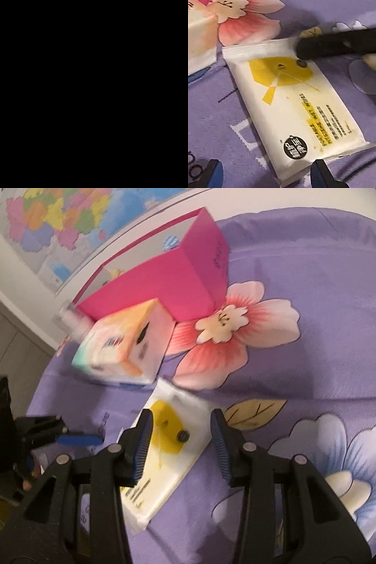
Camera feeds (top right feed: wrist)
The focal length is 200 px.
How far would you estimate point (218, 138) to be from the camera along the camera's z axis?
131mm

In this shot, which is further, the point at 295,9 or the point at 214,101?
the point at 295,9

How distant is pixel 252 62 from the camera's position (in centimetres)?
16.7

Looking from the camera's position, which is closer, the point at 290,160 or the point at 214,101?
the point at 290,160

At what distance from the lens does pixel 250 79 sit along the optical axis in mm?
155

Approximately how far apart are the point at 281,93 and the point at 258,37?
0.258 ft

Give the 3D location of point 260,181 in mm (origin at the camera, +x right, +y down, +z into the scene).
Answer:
(-13, 56, 121)

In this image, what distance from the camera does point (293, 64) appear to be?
17.7 centimetres

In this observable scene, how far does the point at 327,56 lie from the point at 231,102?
79 millimetres

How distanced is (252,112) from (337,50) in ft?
0.245

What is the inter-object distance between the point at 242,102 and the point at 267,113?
25mm

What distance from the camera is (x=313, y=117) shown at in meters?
0.147

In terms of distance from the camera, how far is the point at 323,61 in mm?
206

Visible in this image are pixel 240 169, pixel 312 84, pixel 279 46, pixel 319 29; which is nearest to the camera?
pixel 240 169

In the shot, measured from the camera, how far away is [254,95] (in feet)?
0.483

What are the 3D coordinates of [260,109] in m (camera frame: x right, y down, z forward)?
(-0.015, 0.011, 0.142)

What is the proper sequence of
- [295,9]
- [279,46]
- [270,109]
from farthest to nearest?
[295,9]
[279,46]
[270,109]

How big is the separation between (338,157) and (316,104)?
4.4 centimetres

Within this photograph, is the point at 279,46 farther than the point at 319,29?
No

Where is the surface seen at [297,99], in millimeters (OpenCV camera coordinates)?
(11, 4, 153)

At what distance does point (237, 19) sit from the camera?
8.48 inches

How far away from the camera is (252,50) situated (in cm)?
17.6

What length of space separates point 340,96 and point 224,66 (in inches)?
4.21
